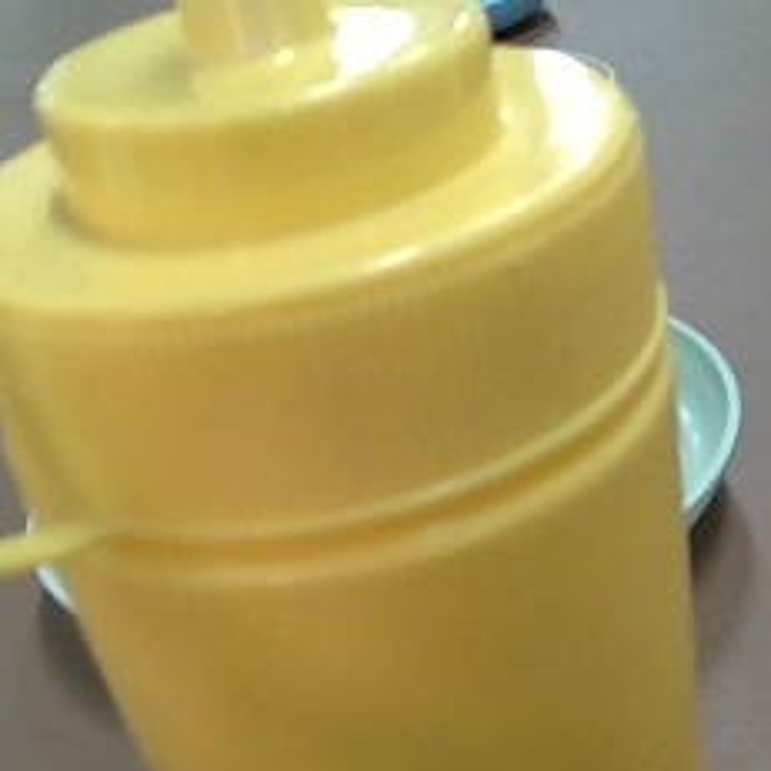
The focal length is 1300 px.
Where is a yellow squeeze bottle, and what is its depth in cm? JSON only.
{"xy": [308, 302], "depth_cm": 9.0}
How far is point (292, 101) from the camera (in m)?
0.09
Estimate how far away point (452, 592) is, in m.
0.10
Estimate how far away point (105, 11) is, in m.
1.18
